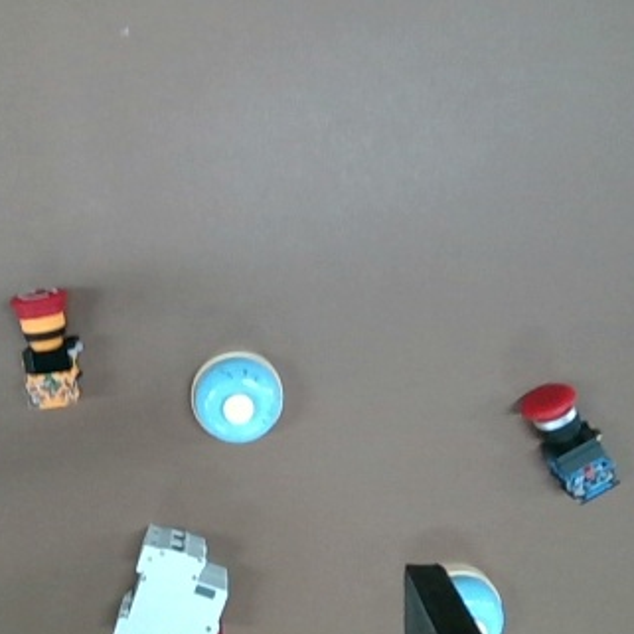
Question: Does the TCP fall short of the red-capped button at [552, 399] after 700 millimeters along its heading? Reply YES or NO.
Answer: NO

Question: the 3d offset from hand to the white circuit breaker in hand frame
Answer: 24 millimeters left, then 190 millimeters down, then 343 millimeters forward

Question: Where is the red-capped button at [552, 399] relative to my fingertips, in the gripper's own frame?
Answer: 235 millimeters right, then 48 millimeters down, then 352 millimeters forward

